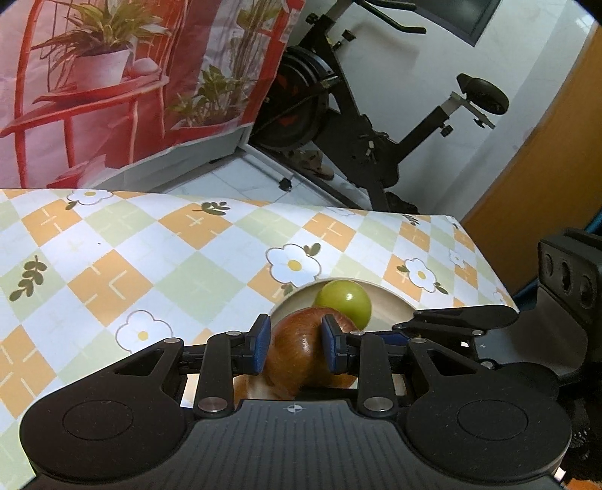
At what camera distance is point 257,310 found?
231 millimetres

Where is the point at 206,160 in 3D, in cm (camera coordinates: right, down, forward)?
(-35.7, -38.2, 105.1)

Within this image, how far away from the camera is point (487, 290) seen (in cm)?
39.4

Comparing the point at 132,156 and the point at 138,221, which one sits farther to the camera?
the point at 132,156

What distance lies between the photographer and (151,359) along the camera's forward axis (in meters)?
0.084

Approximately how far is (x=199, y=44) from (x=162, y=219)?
646mm

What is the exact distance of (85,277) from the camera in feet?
0.605

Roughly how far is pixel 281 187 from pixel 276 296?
101.5 cm

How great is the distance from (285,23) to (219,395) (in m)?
1.109

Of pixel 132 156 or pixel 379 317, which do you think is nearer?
pixel 379 317

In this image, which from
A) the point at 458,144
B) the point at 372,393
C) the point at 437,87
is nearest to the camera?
the point at 372,393

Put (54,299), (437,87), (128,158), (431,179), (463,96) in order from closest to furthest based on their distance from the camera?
(54,299)
(128,158)
(463,96)
(437,87)
(431,179)

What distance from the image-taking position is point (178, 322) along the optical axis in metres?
0.198

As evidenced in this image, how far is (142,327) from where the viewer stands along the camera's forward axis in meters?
0.182

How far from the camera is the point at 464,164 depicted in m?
1.115

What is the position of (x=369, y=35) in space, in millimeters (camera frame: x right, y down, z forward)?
(346, -1023, 987)

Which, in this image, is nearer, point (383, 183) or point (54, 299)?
point (54, 299)

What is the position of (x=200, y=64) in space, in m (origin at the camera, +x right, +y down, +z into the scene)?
(-0.273, -0.549, 0.643)

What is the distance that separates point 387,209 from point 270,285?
3.400 ft

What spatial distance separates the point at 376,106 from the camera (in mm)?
1160

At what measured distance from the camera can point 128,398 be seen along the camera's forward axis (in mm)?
54

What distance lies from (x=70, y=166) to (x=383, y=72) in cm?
127.1

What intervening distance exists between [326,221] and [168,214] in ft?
0.620
